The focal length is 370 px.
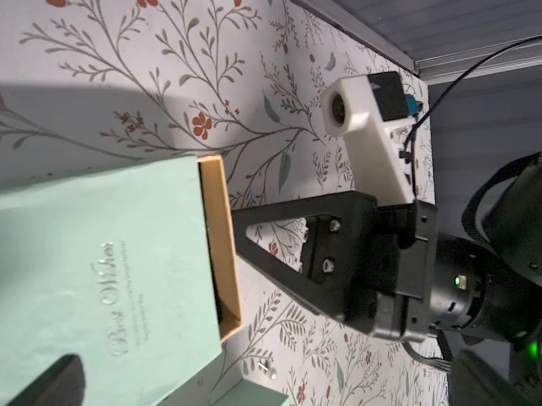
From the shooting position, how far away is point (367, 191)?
0.786ft

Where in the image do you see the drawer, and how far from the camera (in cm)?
(222, 243), 19.0 cm

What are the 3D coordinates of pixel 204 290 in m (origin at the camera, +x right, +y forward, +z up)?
(-0.031, 0.176, -0.037)

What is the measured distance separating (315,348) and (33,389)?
0.903ft

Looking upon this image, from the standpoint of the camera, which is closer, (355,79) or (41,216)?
(41,216)

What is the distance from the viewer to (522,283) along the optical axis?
23.2 cm

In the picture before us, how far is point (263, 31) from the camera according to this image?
0.889ft

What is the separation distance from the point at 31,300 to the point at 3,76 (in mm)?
82

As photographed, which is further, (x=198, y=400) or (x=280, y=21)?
(x=280, y=21)

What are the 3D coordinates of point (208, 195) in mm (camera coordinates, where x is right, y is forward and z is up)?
(-32, 189, 4)

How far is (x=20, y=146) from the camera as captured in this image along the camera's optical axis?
0.471 ft

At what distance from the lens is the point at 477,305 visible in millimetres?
225

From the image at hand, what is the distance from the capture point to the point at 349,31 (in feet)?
1.372

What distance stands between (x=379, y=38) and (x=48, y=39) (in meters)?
0.474

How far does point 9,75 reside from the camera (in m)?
0.139

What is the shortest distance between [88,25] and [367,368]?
1.312 feet

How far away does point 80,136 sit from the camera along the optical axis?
0.163 metres

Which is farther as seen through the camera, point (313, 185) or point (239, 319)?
point (313, 185)
